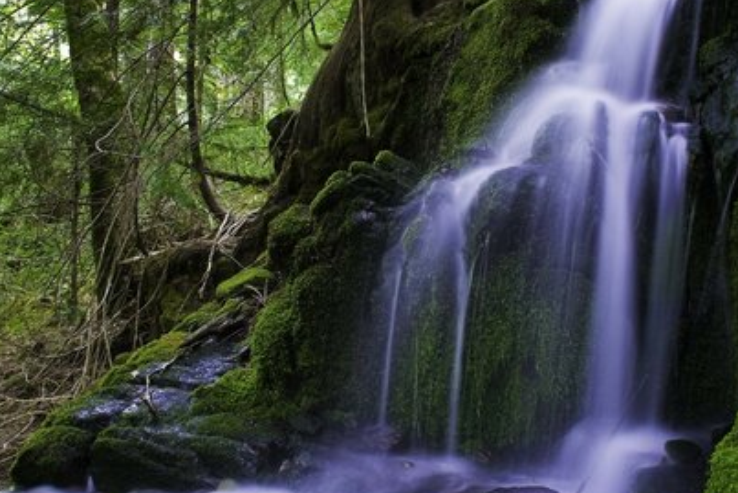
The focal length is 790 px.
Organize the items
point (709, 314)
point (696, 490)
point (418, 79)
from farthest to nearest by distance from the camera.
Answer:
1. point (418, 79)
2. point (709, 314)
3. point (696, 490)

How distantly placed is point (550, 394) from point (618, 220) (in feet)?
3.35

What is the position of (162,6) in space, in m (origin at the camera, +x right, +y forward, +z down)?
(-1.39, 5.48, -1.62)

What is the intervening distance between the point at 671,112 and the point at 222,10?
9.32 ft

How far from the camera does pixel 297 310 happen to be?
16.7 ft

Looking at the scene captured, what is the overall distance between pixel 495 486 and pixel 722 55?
9.42 feet

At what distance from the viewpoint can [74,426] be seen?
4844 millimetres

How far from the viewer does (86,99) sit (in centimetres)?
738

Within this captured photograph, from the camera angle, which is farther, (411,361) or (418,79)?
(418,79)

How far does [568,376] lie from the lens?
4.17m

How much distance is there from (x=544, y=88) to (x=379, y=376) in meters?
2.26

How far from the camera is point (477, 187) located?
481cm

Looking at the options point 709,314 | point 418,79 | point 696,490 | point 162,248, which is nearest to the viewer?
point 696,490

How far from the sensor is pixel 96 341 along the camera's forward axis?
24.2 ft

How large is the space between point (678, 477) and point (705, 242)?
4.29 feet

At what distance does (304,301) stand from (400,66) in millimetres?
2454

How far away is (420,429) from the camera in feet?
14.8

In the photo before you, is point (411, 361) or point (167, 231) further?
point (167, 231)

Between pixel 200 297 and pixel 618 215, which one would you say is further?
pixel 200 297

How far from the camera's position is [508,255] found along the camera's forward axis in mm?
4448

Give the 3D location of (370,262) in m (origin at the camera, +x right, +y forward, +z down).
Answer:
(0.02, 5.07, 0.10)

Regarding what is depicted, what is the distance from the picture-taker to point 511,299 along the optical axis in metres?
4.37

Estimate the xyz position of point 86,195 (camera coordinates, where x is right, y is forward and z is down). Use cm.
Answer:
(-270, 785, -49)
